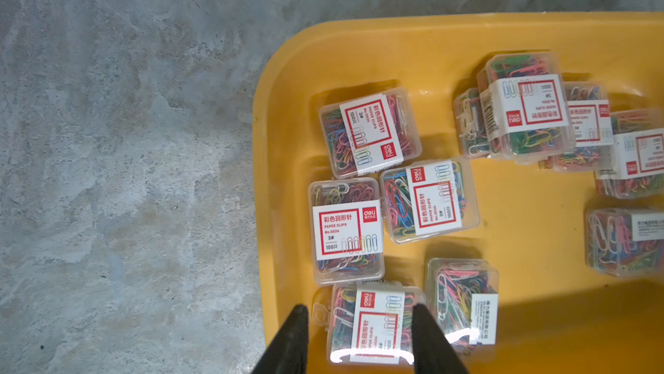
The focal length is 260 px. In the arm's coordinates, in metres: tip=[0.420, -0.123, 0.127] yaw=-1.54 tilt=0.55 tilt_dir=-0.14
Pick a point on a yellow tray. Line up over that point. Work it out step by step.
Yellow tray: pixel (593, 333)
Where the gripper would land: (345, 250)
Error right in the image: about 0.220 m
Error up in the image: about -0.077 m
Image right, in the arm's axes = (cos(yaw), sin(yaw)) = (cos(-1.54), sin(-1.54)) = (0.031, -1.000)
Image up, in the arm's axes = (-sin(yaw), cos(yaw)) = (1.000, 0.031)
Move = error right * image right + error up * image up = 0.220 * (0.031, -1.000) + (-0.077) * (1.000, 0.031) = (-0.070, -0.222) m
Target = tip + move = (0.420, -0.123) + (-0.070, -0.222) = (0.350, -0.345) m
Length of the move = sqrt((-0.070)^2 + (-0.222)^2) = 0.233 m
Lined up to begin with (within 0.02 m)? 0.233 >= 0.02, so no
